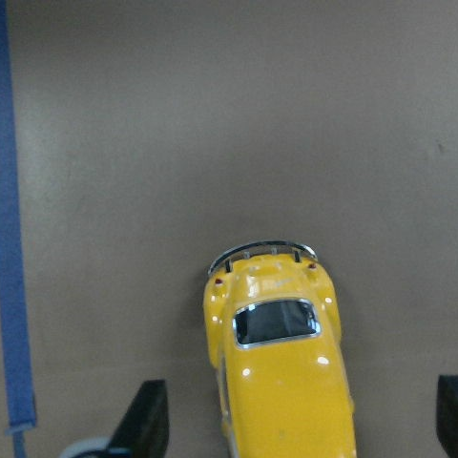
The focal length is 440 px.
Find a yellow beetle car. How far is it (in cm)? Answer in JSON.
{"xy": [269, 301], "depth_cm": 14.7}
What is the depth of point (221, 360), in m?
0.148
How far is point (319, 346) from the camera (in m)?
0.140
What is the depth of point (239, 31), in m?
0.190
